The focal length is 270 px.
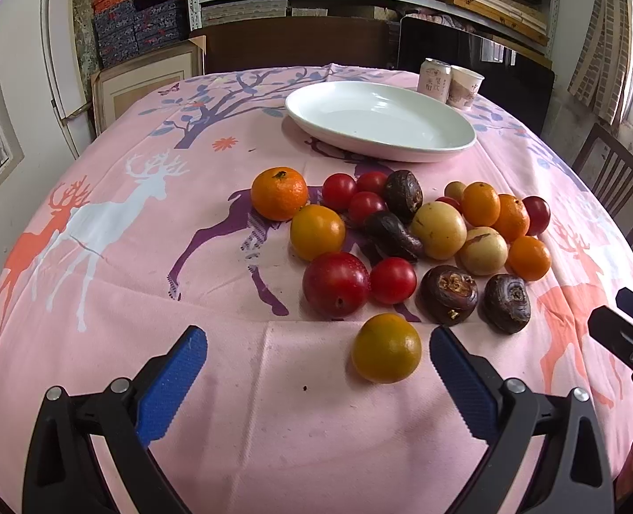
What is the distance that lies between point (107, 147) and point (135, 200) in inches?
7.97

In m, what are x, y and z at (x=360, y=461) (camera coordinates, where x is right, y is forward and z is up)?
(0.022, 0.109, -0.105)

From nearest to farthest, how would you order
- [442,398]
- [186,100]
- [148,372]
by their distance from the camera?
1. [148,372]
2. [442,398]
3. [186,100]

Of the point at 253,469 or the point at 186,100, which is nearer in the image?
the point at 253,469

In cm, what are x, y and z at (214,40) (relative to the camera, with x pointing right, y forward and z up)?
(-45.9, 86.1, 96.4)

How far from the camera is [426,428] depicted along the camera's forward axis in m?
0.119

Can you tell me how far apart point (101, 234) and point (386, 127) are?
361 millimetres

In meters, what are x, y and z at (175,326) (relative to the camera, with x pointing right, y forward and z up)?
(-0.091, 0.155, -0.045)

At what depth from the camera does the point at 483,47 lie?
167.0 centimetres

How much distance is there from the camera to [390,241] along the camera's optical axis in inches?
6.67

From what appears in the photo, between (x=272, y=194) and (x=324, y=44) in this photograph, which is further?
(x=324, y=44)

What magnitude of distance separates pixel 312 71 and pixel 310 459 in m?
0.657

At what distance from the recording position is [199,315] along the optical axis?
16.2 cm

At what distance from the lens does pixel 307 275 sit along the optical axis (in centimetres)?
15.1

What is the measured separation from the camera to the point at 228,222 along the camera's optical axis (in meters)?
0.217

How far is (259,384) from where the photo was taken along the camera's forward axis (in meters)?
0.137

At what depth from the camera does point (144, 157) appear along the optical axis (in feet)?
0.942

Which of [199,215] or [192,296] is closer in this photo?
[192,296]

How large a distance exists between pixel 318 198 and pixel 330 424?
181mm

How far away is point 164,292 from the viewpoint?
171mm

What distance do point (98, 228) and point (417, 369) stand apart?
0.977 feet

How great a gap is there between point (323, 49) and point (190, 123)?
3.122ft

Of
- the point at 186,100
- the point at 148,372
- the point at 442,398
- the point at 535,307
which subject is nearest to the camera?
the point at 148,372
